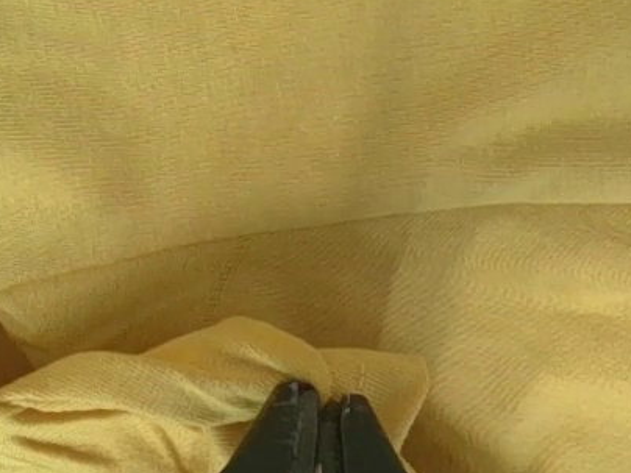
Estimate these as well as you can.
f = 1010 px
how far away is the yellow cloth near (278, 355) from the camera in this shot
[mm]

Around 169 millimeters

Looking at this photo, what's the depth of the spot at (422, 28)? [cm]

Around 15.4 centimeters

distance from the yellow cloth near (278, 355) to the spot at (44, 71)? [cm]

Around 5.9 centimeters

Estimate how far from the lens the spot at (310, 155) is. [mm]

Around 167 millimeters

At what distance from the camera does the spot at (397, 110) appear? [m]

Around 0.162 meters

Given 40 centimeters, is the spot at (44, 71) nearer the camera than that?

Yes

